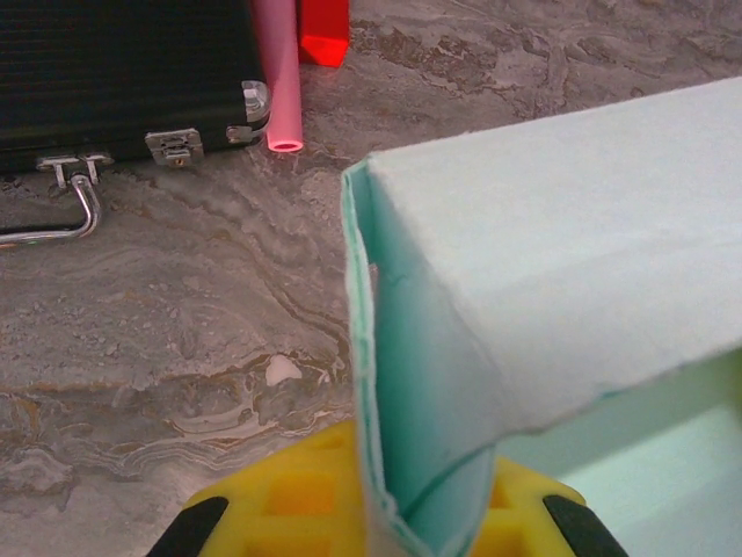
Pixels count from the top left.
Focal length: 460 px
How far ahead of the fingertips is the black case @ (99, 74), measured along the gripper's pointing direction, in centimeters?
approx. 16.1 centimetres
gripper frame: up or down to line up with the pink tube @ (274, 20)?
up
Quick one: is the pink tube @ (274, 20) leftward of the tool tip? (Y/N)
Y
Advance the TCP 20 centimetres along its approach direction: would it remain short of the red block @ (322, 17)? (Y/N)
Y
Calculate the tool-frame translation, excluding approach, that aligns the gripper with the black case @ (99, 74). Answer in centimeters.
13.3 centimetres to the left, 6.7 centimetres up
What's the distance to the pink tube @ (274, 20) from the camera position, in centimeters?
approx. 27.4 centimetres
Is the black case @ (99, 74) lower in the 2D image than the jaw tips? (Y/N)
N
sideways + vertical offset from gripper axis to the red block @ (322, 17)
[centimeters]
3.8 centimetres to the left, 9.7 centimetres up
